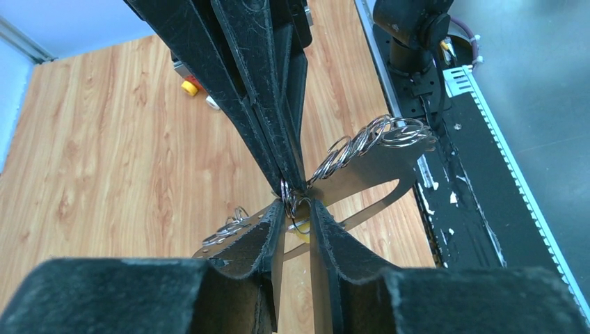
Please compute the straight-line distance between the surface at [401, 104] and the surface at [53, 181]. 0.606 m
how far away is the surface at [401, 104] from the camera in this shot 0.452 m
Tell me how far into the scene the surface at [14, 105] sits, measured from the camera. 0.635 m
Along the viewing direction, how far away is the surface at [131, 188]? 0.491 m
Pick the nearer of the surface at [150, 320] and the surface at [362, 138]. the surface at [150, 320]
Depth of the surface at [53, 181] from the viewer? 0.527 m
